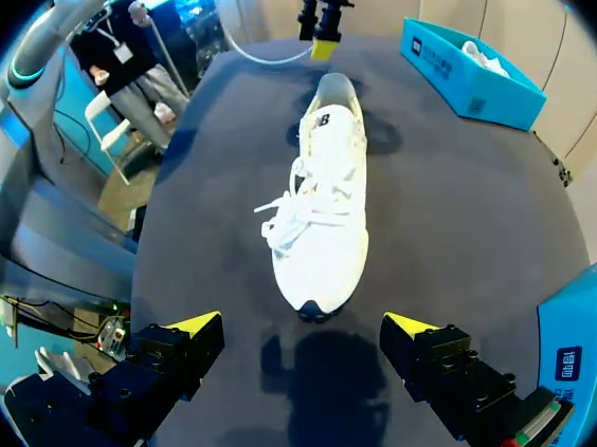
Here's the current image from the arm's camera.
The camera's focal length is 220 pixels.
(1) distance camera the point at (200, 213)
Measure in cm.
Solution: 31.8 cm
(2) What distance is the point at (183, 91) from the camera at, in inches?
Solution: 58.3 in
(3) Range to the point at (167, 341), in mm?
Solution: 63 mm
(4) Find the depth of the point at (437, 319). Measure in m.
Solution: 0.209 m
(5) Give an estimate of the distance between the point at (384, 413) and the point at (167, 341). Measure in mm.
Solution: 249 mm
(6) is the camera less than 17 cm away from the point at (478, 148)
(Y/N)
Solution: N
